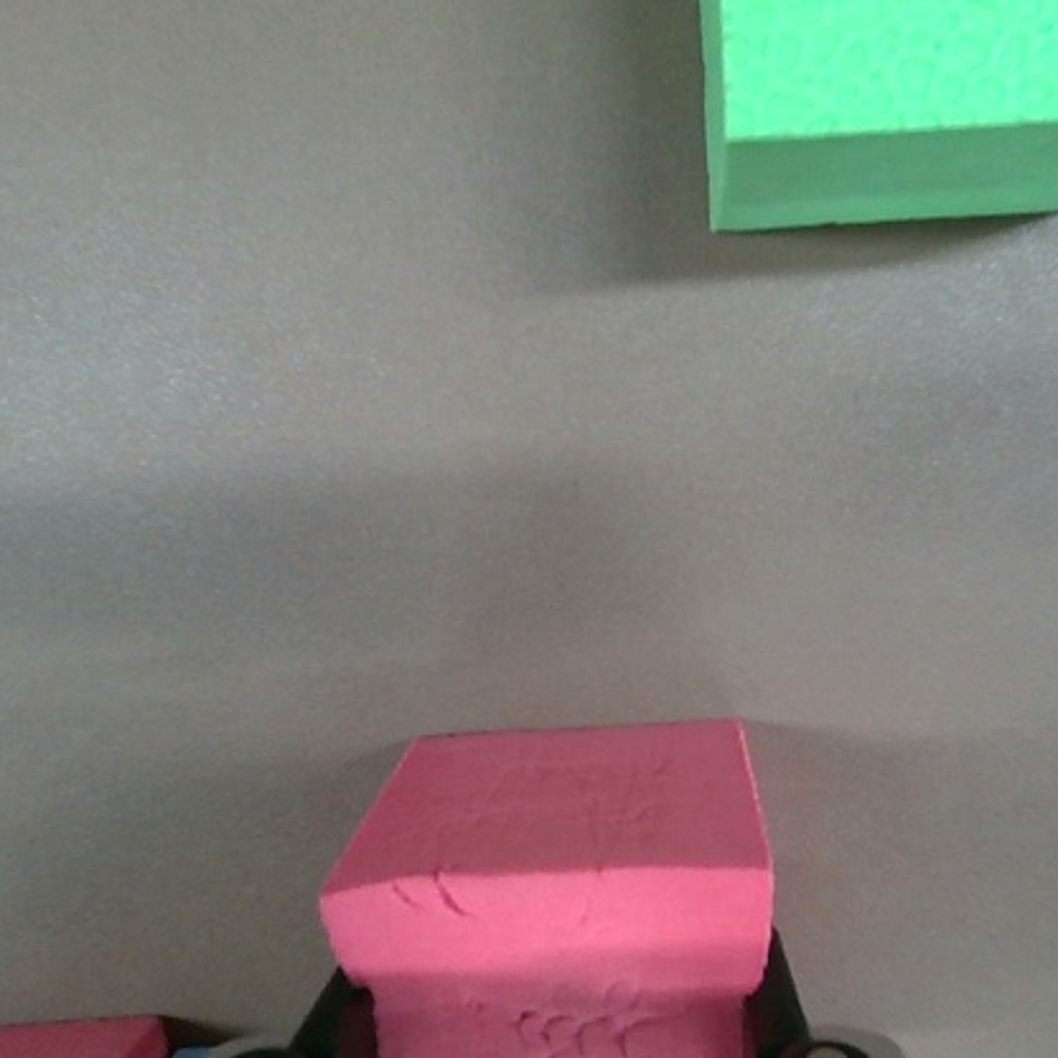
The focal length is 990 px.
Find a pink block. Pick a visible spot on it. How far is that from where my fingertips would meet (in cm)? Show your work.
Where the fingertips would meet: at (566, 972), depth ≈ 16.4 cm
Pink block: at (550, 901), depth ≈ 12.7 cm
Forward = object depth − fingertip depth = 12.7 − 16.4 = -3.7 cm
Right of the fingertips ≈ 0.0 cm
Down from the fingertips ≈ -2.3 cm
Distance = √(forward² + right² + down²) = √((-3.7)² + 0.0² + (-2.3)²) = 4.4 cm
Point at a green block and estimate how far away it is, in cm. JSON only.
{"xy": [855, 113], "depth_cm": 10.6}
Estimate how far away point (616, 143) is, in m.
0.164
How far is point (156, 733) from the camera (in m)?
0.190
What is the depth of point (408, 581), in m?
0.181
